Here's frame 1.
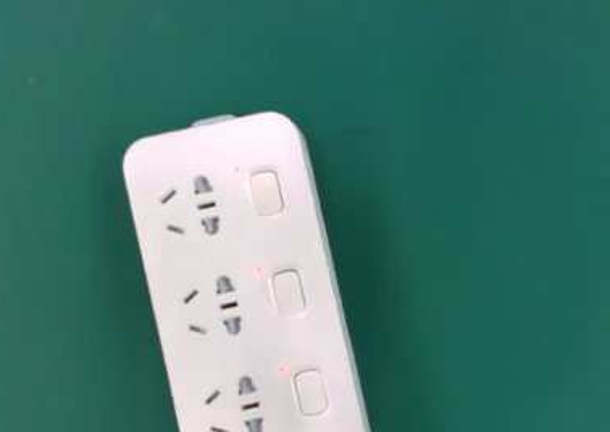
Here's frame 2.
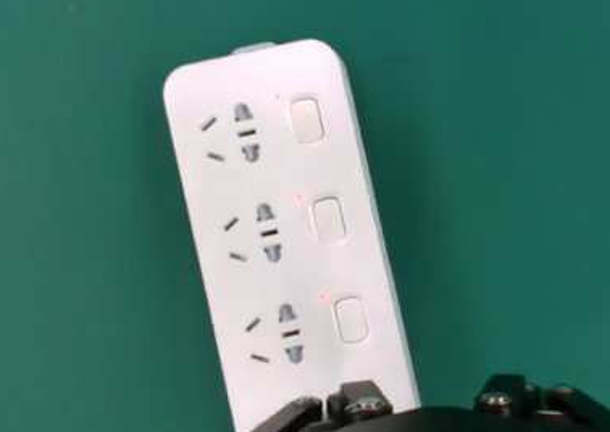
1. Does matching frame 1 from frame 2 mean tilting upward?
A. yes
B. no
A
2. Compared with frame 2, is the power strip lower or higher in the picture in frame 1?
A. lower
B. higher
A
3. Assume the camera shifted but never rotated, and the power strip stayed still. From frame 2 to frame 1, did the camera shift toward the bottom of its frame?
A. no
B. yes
A
